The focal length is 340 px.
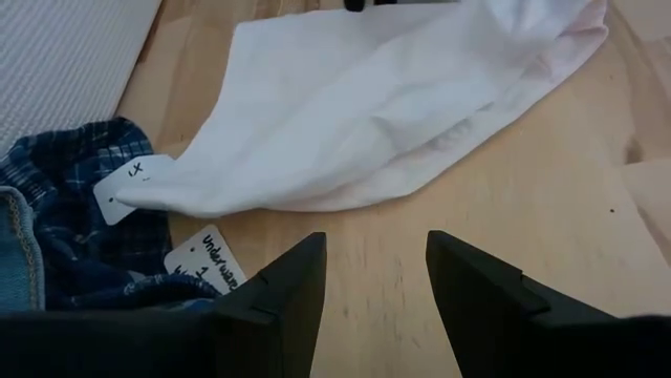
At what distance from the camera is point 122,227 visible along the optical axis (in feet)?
0.631

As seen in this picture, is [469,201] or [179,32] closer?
[469,201]

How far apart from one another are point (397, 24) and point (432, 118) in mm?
80

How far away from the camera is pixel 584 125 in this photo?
171mm

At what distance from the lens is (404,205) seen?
0.575 ft

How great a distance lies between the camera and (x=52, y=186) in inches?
6.52

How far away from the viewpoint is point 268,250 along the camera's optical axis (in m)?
0.182

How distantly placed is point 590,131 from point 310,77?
162 mm

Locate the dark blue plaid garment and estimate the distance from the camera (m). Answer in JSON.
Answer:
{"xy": [63, 210], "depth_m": 0.186}

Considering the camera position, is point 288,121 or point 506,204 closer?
point 506,204

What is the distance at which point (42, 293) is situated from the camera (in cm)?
12.7

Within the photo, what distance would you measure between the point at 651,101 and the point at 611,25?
0.060 metres

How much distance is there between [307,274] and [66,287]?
14.4 centimetres

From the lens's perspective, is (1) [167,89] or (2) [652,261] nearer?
(2) [652,261]

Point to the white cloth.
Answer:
[388, 105]

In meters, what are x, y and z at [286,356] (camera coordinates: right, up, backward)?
(-0.010, -0.031, -0.064)

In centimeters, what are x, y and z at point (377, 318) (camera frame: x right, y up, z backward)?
(1.8, -5.6, -15.2)

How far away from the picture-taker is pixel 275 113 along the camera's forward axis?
215 mm

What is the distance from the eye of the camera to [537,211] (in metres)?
0.157
